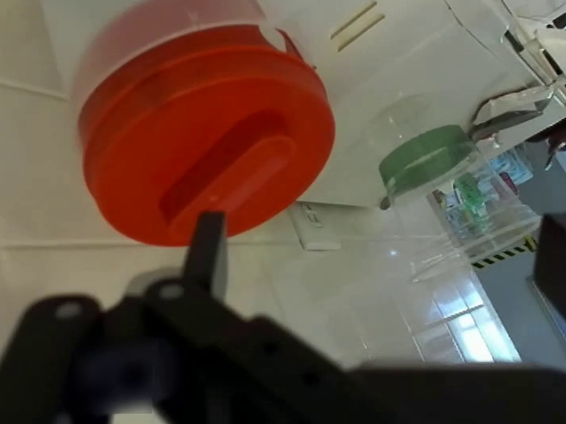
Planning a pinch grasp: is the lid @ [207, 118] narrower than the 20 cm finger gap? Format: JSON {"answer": true}
